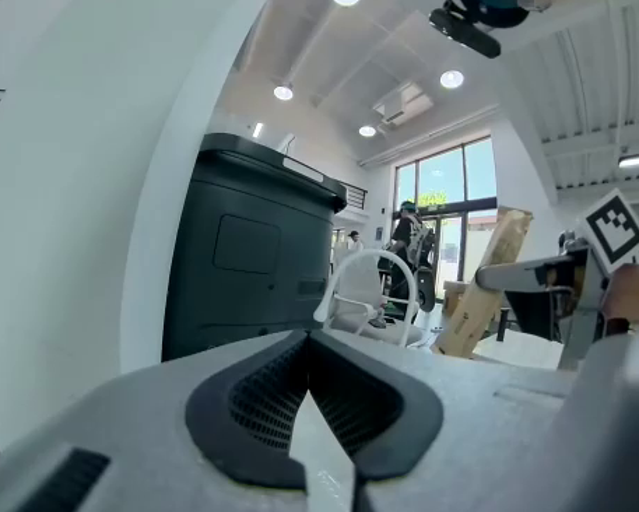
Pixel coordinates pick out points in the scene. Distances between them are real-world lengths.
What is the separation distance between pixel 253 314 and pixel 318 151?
20.428 feet

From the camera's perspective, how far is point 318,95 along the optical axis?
4.749 metres

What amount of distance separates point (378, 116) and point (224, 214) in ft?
21.094

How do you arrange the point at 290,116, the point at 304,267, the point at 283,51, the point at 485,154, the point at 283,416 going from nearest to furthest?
1. the point at 283,416
2. the point at 304,267
3. the point at 283,51
4. the point at 485,154
5. the point at 290,116

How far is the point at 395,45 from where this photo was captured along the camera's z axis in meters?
2.974

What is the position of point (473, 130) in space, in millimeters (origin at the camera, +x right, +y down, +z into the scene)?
(3831, -2915, 3998)

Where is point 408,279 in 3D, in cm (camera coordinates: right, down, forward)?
(20.8, 5.6, 47.8)

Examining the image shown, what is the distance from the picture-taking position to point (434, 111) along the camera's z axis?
4442 millimetres

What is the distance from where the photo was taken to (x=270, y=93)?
4.552 metres

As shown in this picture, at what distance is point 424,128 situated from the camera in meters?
4.731

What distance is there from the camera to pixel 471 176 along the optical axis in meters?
4.476

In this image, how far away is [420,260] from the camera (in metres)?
2.339

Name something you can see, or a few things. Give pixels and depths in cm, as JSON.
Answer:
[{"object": "package", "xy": [466, 323], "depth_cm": 22.3}]

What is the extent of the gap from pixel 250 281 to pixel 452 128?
612.2cm

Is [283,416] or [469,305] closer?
[283,416]

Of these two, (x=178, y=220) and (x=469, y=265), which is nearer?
(x=178, y=220)

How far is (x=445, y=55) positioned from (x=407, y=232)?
4.217 meters

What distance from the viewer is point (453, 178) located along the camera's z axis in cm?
489.4
